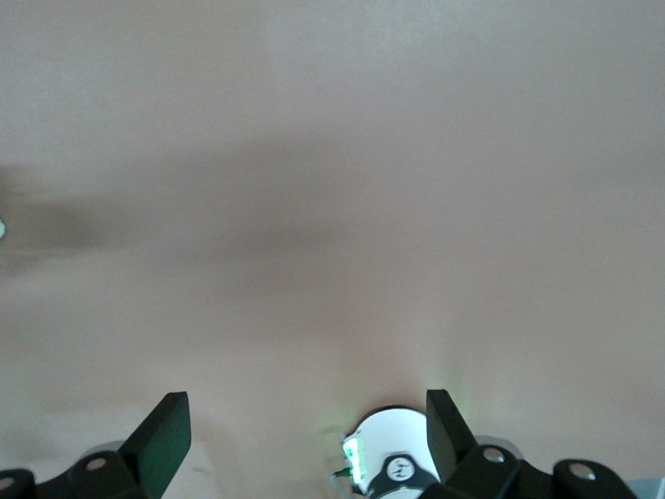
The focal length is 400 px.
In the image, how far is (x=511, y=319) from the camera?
2.075 ft

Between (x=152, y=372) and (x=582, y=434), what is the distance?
0.780 metres

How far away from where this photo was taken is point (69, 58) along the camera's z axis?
48.2cm

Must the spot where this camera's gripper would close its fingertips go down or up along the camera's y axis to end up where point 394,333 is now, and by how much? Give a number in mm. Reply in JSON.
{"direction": "down", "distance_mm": 72}

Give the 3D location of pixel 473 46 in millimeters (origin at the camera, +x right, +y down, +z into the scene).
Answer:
(165, -244, 476)

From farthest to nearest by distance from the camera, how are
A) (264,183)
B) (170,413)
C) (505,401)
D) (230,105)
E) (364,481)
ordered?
(505,401) → (364,481) → (264,183) → (230,105) → (170,413)

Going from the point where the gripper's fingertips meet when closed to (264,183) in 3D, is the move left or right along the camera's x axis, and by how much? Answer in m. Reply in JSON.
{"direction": "left", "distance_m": 0.084}

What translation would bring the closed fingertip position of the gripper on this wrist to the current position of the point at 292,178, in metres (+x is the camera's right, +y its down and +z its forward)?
(-0.046, -0.158, 0.378)

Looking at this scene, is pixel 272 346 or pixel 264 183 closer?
pixel 264 183

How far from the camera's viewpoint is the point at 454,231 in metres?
0.572

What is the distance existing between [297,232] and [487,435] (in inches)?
20.57

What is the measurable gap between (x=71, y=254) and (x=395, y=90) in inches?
20.26

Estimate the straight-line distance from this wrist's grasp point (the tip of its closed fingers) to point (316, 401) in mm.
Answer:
580

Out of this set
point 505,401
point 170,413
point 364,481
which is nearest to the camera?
point 170,413

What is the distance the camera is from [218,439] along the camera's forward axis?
74.5 centimetres

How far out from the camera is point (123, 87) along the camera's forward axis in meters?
0.495

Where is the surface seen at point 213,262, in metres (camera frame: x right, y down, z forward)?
(-0.179, 0.017, 0.593)

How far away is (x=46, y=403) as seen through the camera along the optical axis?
0.710 metres

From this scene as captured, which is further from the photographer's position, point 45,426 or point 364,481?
point 45,426

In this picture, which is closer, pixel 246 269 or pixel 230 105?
pixel 230 105

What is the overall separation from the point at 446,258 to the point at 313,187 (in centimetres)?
22.0

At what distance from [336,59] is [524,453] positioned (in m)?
0.763

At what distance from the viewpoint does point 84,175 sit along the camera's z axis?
1.772ft

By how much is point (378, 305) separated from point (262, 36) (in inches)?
15.74

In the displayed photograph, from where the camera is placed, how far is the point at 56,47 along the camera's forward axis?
477mm

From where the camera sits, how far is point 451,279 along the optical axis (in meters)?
0.604

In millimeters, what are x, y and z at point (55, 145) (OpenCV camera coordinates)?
(-367, -140, 524)
